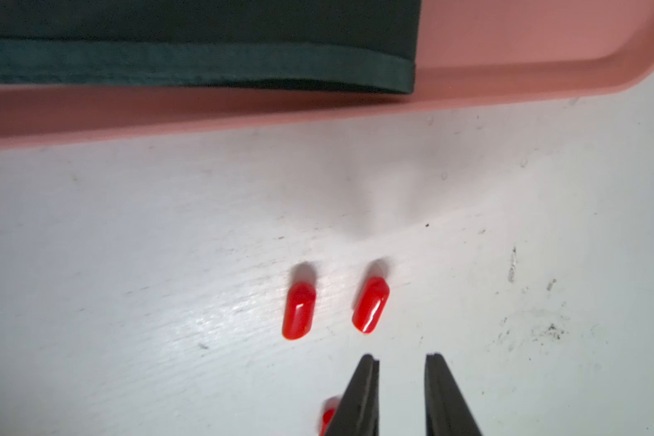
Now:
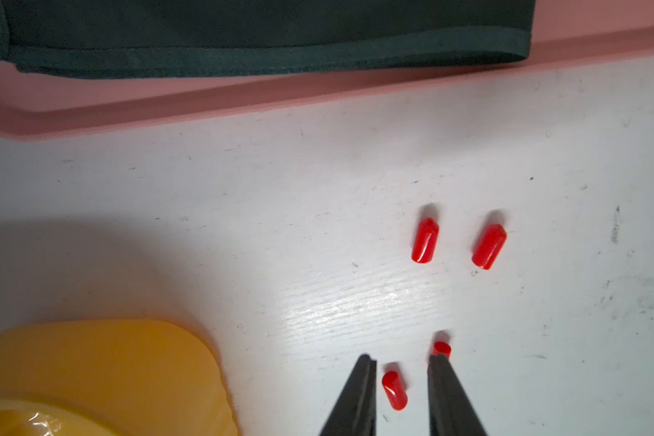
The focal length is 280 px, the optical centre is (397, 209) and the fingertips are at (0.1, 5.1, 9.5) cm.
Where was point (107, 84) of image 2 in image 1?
out of view
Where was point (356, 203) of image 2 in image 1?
[194, 271]
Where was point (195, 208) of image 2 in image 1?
out of view
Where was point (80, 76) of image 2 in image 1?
out of view
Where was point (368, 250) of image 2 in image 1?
[220, 326]
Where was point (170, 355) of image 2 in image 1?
out of view
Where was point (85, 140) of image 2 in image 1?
out of view
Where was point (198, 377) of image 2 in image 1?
out of view
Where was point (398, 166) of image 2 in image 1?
[252, 220]
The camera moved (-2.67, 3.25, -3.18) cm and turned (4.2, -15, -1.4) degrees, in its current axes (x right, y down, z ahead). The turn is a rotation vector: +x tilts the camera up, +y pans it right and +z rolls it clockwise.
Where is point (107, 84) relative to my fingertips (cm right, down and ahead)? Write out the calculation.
In image 1: out of view, so can't triangulate
Depth by eye ≈ 13.7 cm
Right of the camera ≈ -14.3 cm
Down from the camera ≈ -5.8 cm
From the fingertips = (right, down, depth) - fingertips = (-14.3, -5.8, 13.7) - (0.1, 5.1, 9.5) = (-14.4, -10.9, 4.2) cm
If I closed now, would that point be between the fingertips? no
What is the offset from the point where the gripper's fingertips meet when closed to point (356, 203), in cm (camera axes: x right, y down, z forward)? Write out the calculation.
In image 1: (194, 271)
Lens distortion: small
Corrected for the turn = (194, 271) rotated by (-4.2, 15, 1.4) degrees = (286, 279)
Parallax in y = 279 - 203 = 76 px
Pixels from centre = 279 - 209 = 70 px
Depth = (focal length · move down - pixels from centre · move ahead) / parallax = (280 · 3.25 - 70 · (-3.18)) / 76 = (910 - (-222.6)) / 76 = 1132.6 / 76 = 14.9 cm
Right of the camera = (x - centre x) · depth / focal length = (356 - 397) · 14.9 / 280 = -2.2 cm
Down from the camera = (y - centre y) · depth / focal length = (203 - 209) · 14.9 / 280 = -0.3 cm
From the fingertips = (right, down, depth) - fingertips = (-2.2, -0.3, 14.9) - (0.1, 5.1, 9.5) = (-2.3, -5.4, 5.4) cm
If I closed now, would that point be between the fingertips? no
